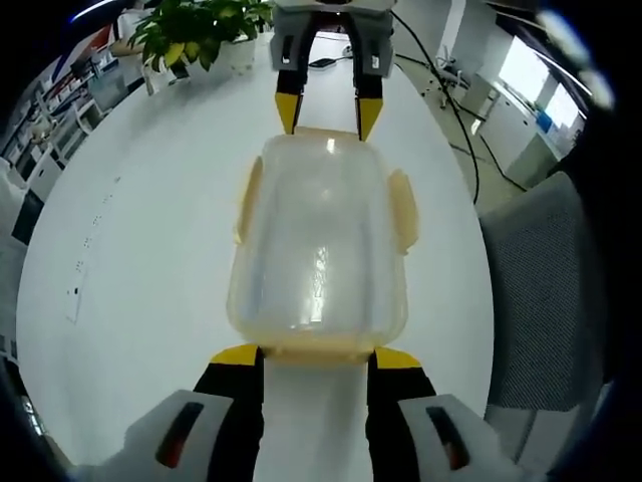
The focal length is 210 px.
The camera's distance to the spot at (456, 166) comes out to 29.4 cm.
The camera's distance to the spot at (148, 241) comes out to 19.9 cm.
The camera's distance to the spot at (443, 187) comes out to 26.5 cm.
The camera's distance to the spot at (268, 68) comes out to 42.6 cm.
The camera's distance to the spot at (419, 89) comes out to 225.6 cm.
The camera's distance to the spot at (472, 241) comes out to 23.0 cm.
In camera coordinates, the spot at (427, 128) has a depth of 33.7 cm.
